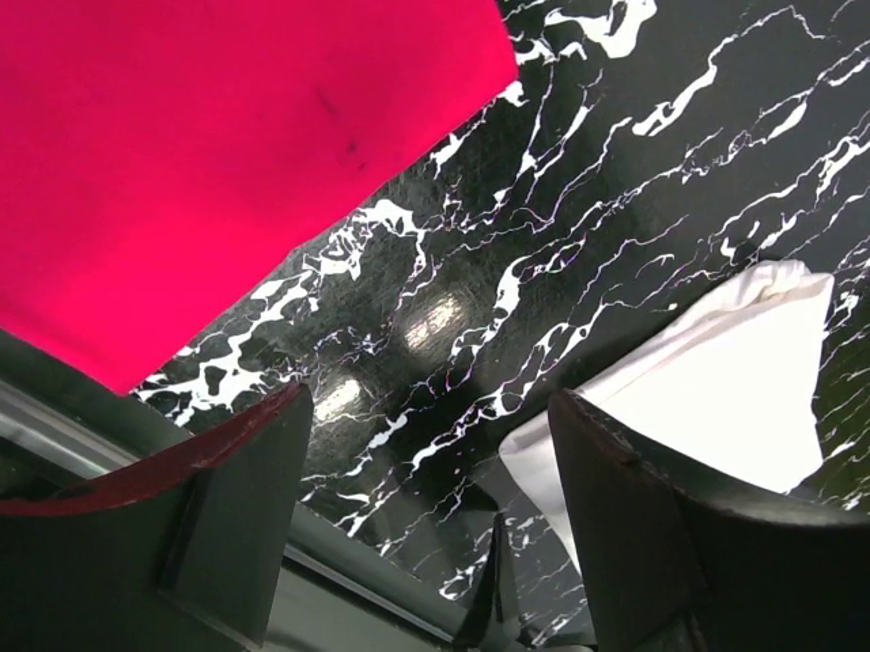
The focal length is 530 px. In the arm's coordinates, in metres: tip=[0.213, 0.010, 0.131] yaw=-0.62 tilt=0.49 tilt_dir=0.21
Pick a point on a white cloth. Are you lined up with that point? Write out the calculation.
White cloth: at (721, 386)
Where the gripper would land: (345, 249)
Error right in the image ≈ 0.237 m
Error up in the image ≈ -0.111 m
Image right, in the arm's axes = (cos(yaw), sin(yaw)) = (cos(-0.62), sin(-0.62)) = (0.814, -0.581)
Image up, in the arm's axes = (-sin(yaw), cos(yaw)) = (0.581, 0.814)
Move = error right × image right + error up × image up = 0.237 × (0.814, -0.581) + (-0.111) × (0.581, 0.814) = (0.128, -0.228) m
Goal = tip + move = (0.213, 0.010) + (0.128, -0.228) = (0.341, -0.218) m
Length of the move = √(0.128² + (-0.228)²) = 0.261 m
Lined up (within 0.02 m)? 0.261 ≥ 0.02, so no
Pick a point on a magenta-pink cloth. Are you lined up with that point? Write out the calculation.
Magenta-pink cloth: at (185, 139)
Where the gripper would land: (345, 249)
Error right in the image ≈ -0.057 m
Error up in the image ≈ 0.056 m
Image right, in the arm's axes = (cos(yaw), sin(yaw)) = (cos(-0.62), sin(-0.62)) = (0.814, -0.581)
Image up, in the arm's axes = (-sin(yaw), cos(yaw)) = (0.581, 0.814)
Move = error right × image right + error up × image up = -0.057 × (0.814, -0.581) + 0.056 × (0.581, 0.814) = (-0.014, 0.079) m
Goal = tip + move = (0.213, 0.010) + (-0.014, 0.079) = (0.199, 0.089) m
Length of the move = √((-0.014)² + 0.079²) = 0.080 m
Lined up (within 0.02 m)? 0.080 ≥ 0.02, so no
